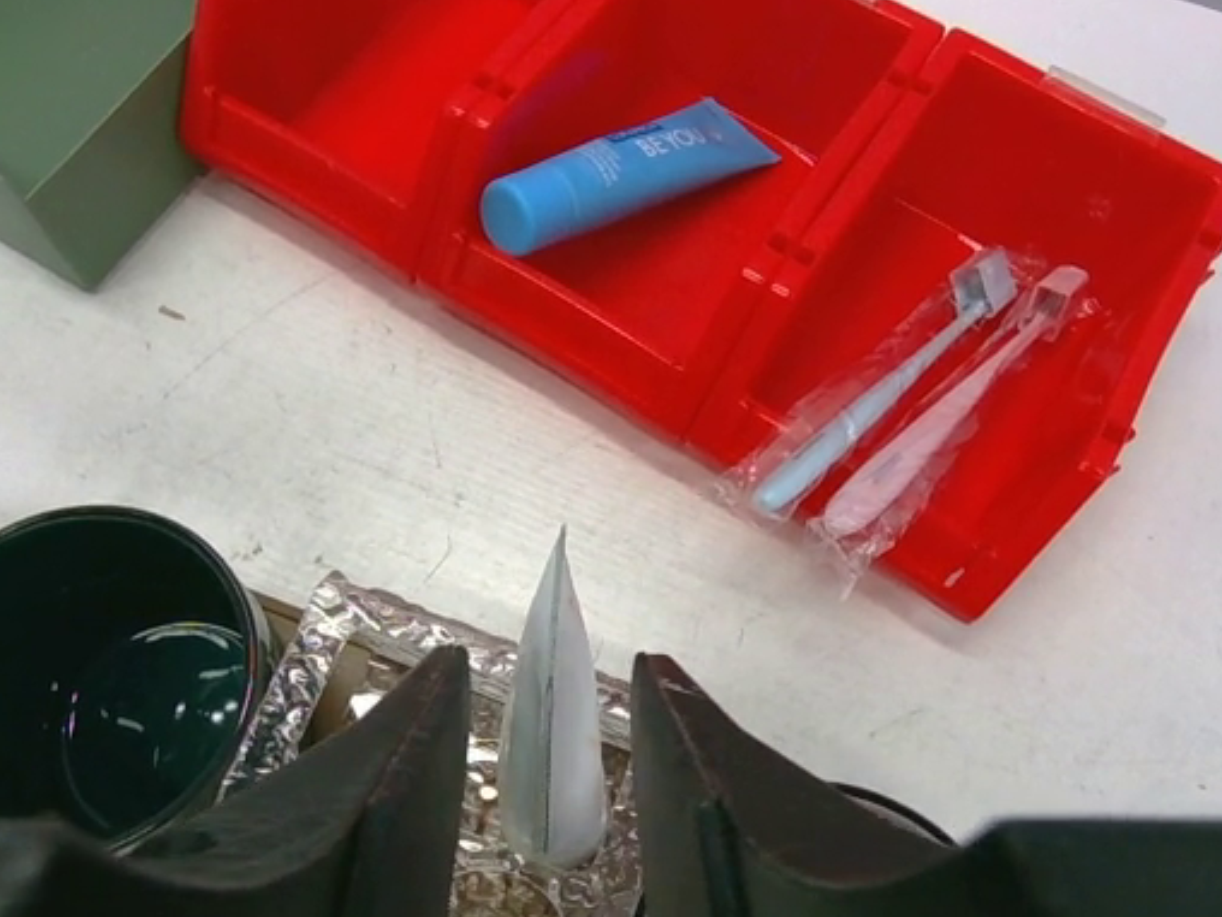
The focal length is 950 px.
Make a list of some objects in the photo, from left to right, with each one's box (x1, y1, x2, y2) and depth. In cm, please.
blue tube: [481, 99, 779, 258]; 34.0 cm
wrapped toothbrush: [726, 250, 1022, 520]; 31.5 cm
wrapped toothbrush: [808, 265, 1090, 590]; 29.9 cm

